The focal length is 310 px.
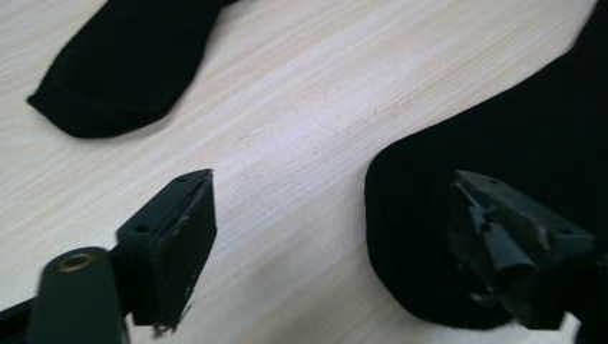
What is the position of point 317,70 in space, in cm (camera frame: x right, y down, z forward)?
(0.7, -5.6, 17.2)

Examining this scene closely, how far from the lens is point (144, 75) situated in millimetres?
166

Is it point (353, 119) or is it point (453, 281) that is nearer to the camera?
point (453, 281)

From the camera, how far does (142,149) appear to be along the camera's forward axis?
0.500ft

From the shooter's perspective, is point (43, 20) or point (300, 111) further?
point (43, 20)

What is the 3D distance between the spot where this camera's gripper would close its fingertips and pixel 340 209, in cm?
2.7

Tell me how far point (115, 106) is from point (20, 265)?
79mm

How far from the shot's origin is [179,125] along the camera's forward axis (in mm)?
158

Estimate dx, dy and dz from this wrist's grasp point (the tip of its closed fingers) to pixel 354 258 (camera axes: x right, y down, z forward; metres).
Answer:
(0.011, 0.028, 0.015)

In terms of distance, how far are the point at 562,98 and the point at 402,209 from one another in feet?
0.35

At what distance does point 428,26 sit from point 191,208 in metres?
0.18

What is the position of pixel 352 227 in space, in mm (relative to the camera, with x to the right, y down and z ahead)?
(21, 24, 134)

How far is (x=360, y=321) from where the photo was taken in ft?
0.39

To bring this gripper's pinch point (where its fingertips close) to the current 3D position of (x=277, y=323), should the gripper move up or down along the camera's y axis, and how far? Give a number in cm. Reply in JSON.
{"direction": "down", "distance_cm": 5.1}

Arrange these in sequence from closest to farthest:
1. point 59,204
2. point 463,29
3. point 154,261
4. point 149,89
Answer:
point 154,261 < point 59,204 < point 149,89 < point 463,29

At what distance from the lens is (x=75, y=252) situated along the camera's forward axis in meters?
0.07

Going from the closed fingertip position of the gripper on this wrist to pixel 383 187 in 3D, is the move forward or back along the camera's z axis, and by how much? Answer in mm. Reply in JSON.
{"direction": "forward", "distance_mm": 26}

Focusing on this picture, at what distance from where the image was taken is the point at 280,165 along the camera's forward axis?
14.8 centimetres

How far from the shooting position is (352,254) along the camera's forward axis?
0.13 m

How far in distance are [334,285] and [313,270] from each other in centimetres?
1.1

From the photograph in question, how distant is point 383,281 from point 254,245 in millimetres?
55

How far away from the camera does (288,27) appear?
0.609 feet

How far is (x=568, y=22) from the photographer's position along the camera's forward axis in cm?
18.4

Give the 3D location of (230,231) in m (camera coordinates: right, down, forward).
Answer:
(-0.032, 0.026, 0.135)

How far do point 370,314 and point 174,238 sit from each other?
3.33 inches

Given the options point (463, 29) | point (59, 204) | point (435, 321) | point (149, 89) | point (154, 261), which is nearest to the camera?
point (154, 261)

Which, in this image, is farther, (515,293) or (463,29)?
(463,29)
